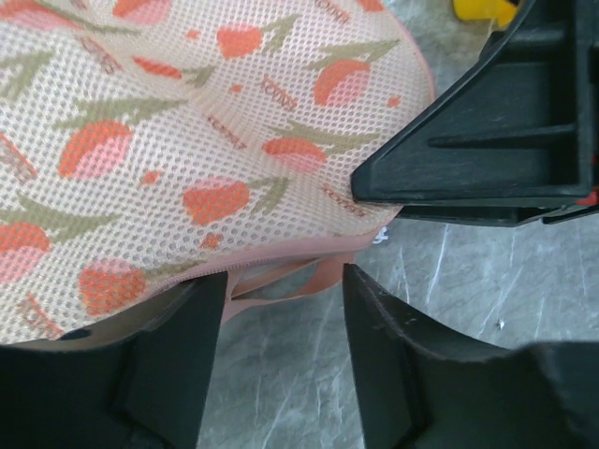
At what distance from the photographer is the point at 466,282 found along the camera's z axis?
0.291m

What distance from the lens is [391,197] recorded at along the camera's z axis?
0.143 metres

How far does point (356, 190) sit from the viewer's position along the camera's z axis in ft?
0.482

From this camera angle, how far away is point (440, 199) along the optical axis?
0.453 ft

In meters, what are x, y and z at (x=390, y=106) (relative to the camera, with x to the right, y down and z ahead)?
(0.042, -0.054, 0.164)

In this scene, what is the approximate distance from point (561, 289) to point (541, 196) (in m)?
0.276

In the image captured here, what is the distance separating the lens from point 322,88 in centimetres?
16.4

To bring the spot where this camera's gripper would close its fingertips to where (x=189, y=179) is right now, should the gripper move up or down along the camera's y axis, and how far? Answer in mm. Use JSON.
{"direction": "up", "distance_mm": 35}

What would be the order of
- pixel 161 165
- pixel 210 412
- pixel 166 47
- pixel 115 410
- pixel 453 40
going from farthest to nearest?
pixel 453 40 → pixel 210 412 → pixel 166 47 → pixel 161 165 → pixel 115 410

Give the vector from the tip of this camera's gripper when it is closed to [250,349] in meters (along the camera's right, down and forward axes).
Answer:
(-0.023, 0.057, 0.075)

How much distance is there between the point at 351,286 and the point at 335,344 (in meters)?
0.128

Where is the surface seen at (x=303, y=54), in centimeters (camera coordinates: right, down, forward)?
(0.3, -7.9, 16.8)

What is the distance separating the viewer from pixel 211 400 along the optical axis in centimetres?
21.5

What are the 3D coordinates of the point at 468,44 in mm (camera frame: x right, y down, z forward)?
(140, -150, 297)

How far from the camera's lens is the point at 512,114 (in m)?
0.138

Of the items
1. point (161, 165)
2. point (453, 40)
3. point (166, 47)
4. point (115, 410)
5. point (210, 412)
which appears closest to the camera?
point (115, 410)

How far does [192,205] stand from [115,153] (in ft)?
0.111

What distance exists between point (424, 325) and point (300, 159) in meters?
0.088

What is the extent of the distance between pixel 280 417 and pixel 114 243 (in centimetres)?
16.5

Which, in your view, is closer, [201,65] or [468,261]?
[201,65]

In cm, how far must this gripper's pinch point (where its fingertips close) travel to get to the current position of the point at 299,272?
8.9

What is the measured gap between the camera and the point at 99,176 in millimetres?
129

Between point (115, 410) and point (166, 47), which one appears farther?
point (166, 47)

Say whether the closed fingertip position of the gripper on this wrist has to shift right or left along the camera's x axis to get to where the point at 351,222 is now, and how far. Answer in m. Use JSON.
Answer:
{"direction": "right", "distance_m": 0.027}

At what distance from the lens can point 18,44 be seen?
0.427ft

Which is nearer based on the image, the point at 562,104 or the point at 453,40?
the point at 562,104

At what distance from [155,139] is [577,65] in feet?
0.486
